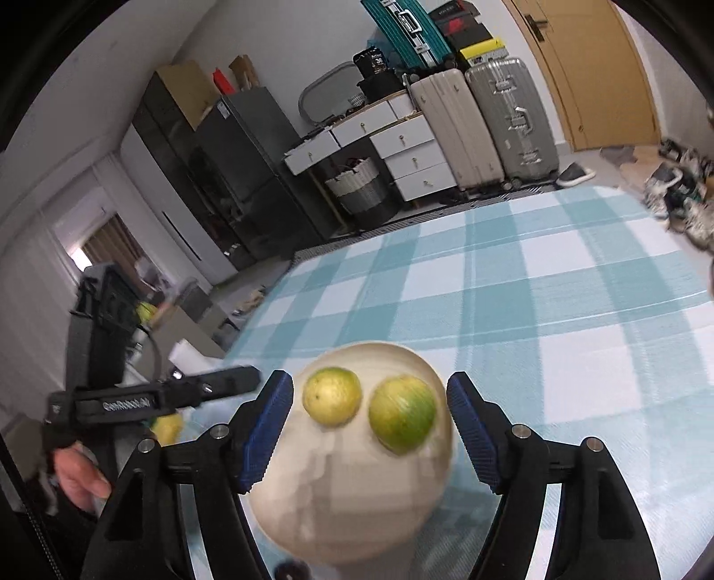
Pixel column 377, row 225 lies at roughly 1.77m from the camera.
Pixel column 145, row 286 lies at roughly 3.25m from the camera.
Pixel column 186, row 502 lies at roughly 0.23m from the camera.
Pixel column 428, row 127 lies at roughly 1.22m from the camera.
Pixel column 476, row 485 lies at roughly 0.14m from the camera.
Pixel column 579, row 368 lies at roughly 0.15m from the camera.
